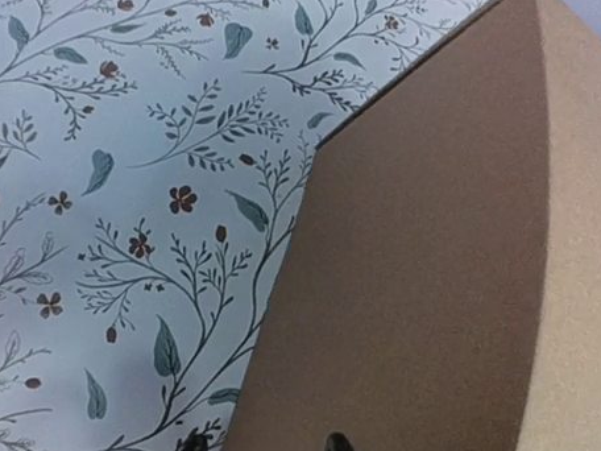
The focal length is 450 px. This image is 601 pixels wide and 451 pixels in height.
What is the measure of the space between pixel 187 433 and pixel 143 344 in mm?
54

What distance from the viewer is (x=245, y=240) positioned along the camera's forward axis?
257 millimetres

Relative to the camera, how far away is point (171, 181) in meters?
0.246

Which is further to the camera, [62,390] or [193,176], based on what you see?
[193,176]

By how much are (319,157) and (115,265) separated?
5.32 inches

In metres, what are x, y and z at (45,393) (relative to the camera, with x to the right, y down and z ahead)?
(-0.128, 0.086, 0.191)

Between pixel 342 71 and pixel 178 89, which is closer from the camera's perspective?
pixel 178 89

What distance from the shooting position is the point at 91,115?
0.233 m

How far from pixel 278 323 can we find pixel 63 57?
0.201 m

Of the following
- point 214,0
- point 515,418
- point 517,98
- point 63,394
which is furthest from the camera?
point 214,0

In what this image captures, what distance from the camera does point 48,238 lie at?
0.688 ft

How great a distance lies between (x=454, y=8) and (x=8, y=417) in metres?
0.497

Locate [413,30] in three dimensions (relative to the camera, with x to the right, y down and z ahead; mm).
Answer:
(102, -172, 367)

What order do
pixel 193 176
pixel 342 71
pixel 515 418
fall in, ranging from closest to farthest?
pixel 515 418, pixel 193 176, pixel 342 71

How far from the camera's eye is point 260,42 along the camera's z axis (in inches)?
11.56

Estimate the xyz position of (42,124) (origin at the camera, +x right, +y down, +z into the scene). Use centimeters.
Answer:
(-14.4, -5.7, 22.0)

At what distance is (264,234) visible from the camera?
0.263 metres

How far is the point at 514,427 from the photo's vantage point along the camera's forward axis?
77 millimetres

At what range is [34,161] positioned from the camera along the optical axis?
21.4 cm

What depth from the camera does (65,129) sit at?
0.737 feet

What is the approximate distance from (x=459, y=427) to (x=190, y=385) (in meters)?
0.171

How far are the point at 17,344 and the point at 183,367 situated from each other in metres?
0.089

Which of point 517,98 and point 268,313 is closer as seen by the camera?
point 517,98
